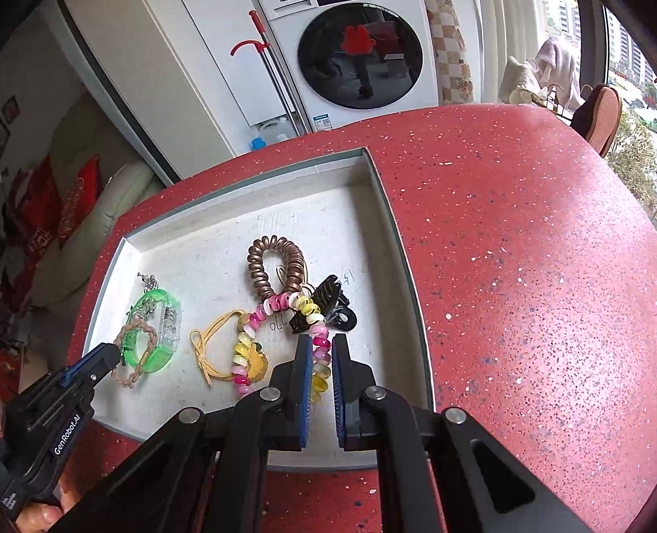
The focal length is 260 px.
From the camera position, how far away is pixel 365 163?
0.20m

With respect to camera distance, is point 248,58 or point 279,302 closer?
point 279,302

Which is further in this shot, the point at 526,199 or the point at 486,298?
the point at 526,199

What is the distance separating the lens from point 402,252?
134 millimetres

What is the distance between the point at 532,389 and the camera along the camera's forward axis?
10.3cm

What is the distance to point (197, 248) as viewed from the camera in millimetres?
236

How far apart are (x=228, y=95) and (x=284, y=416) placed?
3.848ft

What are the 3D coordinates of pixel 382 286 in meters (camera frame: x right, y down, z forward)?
(0.034, 0.012, 0.161)

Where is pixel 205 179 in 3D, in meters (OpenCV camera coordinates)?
(-0.171, -0.124, 0.325)

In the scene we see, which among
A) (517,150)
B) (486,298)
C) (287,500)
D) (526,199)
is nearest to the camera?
(287,500)

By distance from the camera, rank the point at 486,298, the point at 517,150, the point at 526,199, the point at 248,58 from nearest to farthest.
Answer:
1. the point at 486,298
2. the point at 526,199
3. the point at 517,150
4. the point at 248,58

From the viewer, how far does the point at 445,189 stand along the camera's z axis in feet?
0.65

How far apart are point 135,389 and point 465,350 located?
0.26 meters

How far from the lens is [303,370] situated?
9.0 cm

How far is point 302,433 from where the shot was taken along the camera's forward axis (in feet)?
0.21

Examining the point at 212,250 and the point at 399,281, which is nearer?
the point at 399,281

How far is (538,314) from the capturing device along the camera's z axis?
0.407 feet

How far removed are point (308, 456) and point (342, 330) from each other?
0.08m

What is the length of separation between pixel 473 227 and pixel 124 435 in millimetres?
340

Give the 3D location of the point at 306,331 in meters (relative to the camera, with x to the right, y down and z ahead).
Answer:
(-0.013, 0.037, 0.149)

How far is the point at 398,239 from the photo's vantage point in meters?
0.14

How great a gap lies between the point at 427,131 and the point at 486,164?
0.08 m

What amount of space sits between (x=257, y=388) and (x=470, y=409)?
0.406 feet
